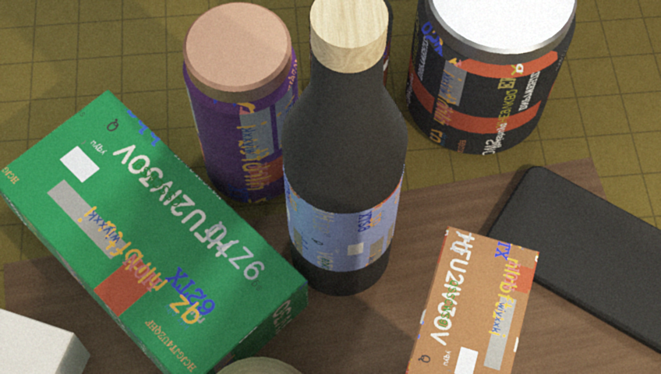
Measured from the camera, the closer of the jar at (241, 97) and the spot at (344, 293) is the jar at (241, 97).
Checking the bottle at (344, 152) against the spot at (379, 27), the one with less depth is the spot at (379, 27).
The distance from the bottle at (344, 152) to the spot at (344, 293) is sixteen centimetres.
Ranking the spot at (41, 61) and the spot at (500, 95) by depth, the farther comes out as the spot at (41, 61).
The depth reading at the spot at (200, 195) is fifty-four centimetres.
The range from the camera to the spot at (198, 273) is fifty-two centimetres.
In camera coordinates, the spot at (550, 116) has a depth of sixty-one centimetres.
